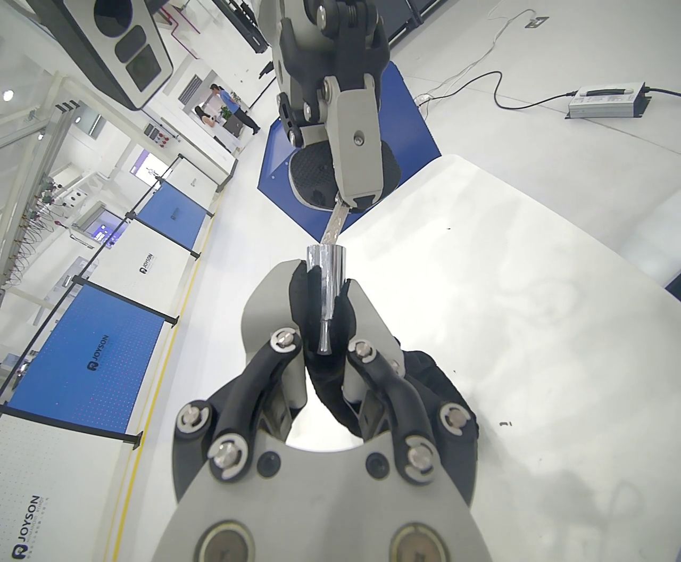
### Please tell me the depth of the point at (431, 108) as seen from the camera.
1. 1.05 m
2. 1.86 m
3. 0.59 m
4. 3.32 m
2

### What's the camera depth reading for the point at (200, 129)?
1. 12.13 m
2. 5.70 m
2

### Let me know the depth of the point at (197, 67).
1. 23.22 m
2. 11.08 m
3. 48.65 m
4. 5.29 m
4

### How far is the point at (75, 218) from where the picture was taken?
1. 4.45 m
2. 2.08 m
1

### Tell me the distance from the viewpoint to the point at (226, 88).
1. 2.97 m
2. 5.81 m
2

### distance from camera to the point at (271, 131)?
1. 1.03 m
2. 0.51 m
1

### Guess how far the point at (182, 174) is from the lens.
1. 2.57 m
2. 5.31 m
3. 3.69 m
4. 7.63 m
2

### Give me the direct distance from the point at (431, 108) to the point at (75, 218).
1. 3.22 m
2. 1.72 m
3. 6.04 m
3

